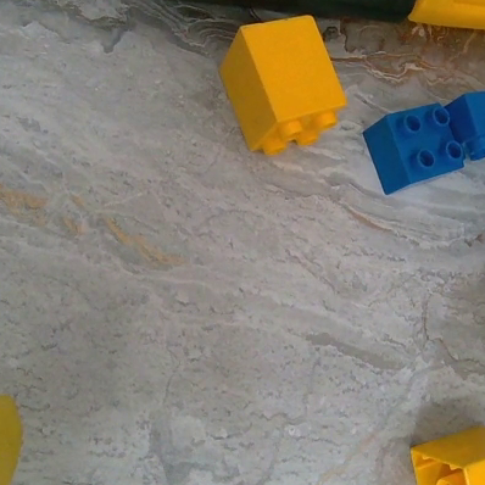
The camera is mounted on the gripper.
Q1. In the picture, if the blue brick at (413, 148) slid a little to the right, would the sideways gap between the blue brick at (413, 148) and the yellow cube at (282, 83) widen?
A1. Yes

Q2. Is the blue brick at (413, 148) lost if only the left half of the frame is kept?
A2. Yes

